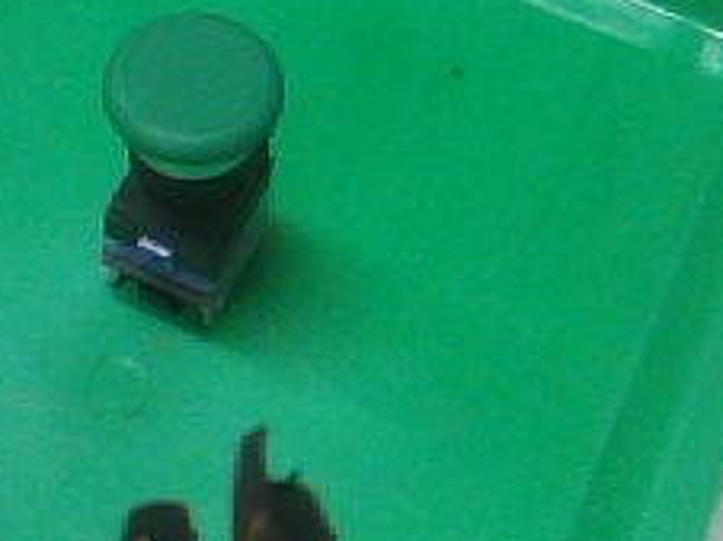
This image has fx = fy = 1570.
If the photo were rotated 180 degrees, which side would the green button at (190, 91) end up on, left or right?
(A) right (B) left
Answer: (A)
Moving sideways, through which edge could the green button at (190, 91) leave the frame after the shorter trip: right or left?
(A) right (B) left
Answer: (B)
